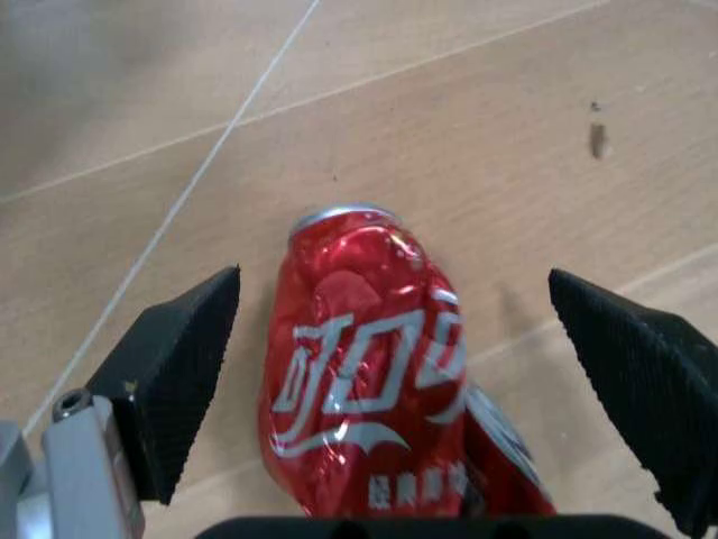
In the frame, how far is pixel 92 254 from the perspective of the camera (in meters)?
0.188

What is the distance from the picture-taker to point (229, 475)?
146 millimetres

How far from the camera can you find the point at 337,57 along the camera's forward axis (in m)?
0.236

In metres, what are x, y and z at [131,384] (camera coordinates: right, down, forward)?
(-0.045, 0.017, 0.072)

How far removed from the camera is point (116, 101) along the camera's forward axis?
0.229m

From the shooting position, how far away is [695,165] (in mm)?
193

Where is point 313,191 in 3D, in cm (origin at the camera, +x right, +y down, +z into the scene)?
(-2.2, -3.3, 19.7)

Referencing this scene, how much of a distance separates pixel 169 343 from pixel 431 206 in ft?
0.466

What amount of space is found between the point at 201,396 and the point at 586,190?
19.8 centimetres

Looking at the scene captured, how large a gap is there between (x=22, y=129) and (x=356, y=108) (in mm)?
209

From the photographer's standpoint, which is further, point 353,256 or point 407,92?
point 407,92

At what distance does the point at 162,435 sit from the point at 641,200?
0.744 ft

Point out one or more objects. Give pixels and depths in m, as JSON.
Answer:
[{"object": "red can", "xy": [376, 387], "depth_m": 0.113}]

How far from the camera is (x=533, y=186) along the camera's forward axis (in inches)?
7.56

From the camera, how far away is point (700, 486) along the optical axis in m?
0.071

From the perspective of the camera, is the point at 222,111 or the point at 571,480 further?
the point at 222,111

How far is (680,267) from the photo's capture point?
171 millimetres

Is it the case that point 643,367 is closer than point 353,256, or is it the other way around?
point 643,367
